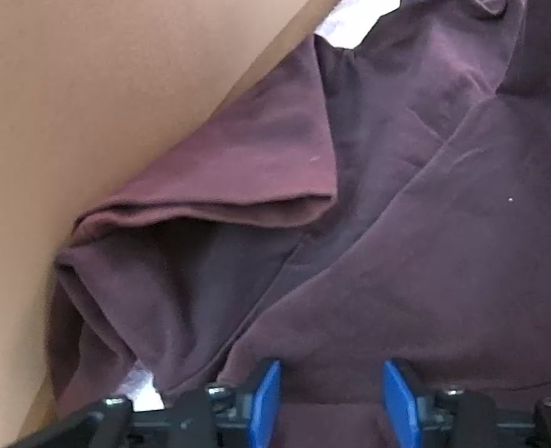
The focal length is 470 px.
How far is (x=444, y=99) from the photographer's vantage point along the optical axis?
19.0 centimetres

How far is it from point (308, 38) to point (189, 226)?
12.0cm

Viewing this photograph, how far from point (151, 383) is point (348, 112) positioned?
0.14 m

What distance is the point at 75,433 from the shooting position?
3.31 inches

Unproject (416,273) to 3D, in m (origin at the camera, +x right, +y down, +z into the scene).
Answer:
(0.044, 0.015, 0.142)

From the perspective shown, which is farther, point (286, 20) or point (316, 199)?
point (286, 20)

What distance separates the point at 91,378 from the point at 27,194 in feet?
0.26

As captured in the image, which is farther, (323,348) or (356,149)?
(356,149)

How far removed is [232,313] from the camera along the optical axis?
168 mm

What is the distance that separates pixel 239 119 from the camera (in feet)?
0.69

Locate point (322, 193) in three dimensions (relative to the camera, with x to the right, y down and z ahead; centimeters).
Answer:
(1.6, -1.1, 16.1)

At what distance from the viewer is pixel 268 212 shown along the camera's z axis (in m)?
0.17

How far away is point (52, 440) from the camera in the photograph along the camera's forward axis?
0.263 ft

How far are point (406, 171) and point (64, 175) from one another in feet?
0.44

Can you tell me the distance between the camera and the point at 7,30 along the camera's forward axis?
0.12 m

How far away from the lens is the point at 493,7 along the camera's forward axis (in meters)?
0.20

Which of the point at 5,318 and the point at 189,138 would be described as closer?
the point at 5,318

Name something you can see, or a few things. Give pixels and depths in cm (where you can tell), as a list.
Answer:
- soft roll (220, 210): 16.3 cm
- dark maroon cotton garment (539, 248)
- big brown cardboard box (39, 60): 13.7 cm
